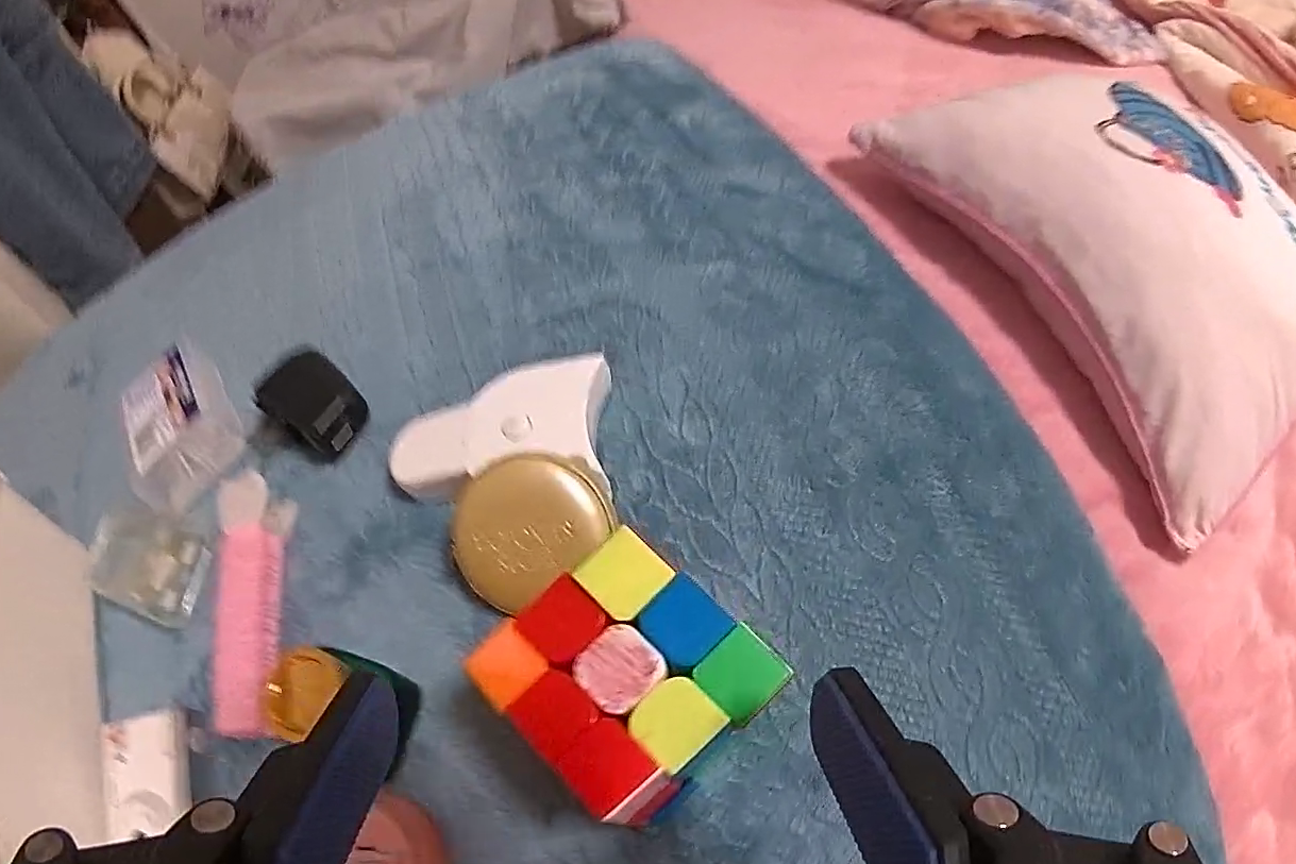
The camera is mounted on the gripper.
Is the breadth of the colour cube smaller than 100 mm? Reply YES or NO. YES
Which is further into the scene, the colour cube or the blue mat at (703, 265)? the blue mat
